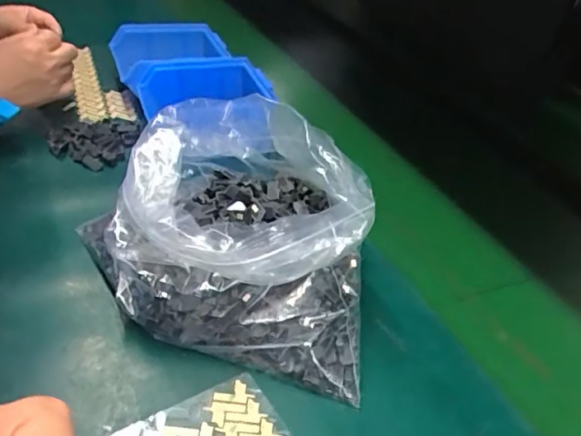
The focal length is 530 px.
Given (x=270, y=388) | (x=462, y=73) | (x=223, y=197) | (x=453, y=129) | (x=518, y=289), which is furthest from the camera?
(x=453, y=129)

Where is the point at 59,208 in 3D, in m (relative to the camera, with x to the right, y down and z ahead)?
(-0.208, -0.009, 0.479)

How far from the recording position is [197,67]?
62.8 cm

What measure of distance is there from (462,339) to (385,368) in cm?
7.0

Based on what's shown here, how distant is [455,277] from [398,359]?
11.4cm

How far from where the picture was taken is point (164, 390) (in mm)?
355

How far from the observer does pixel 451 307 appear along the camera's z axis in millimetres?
439

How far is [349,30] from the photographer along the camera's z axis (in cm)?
99.4

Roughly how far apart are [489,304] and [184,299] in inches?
10.08

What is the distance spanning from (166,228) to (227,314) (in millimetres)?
75

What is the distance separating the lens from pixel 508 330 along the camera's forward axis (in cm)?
43.3

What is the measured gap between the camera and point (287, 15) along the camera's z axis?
113.4 centimetres

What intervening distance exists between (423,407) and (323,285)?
10.7 cm

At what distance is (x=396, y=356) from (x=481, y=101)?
1.895 feet

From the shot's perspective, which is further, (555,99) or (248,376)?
(555,99)

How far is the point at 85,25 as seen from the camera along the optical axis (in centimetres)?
106.1

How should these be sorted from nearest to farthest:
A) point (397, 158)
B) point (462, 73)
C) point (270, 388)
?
1. point (270, 388)
2. point (397, 158)
3. point (462, 73)

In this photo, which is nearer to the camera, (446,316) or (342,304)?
(342,304)

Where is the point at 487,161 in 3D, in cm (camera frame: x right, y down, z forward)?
(33.4, -9.6, 90.0)

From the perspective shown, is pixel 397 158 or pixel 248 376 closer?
pixel 248 376

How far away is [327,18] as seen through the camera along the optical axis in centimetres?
106.8

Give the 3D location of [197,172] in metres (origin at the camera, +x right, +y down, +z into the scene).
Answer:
(-0.076, -0.038, 0.436)

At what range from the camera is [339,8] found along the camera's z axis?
1097 millimetres
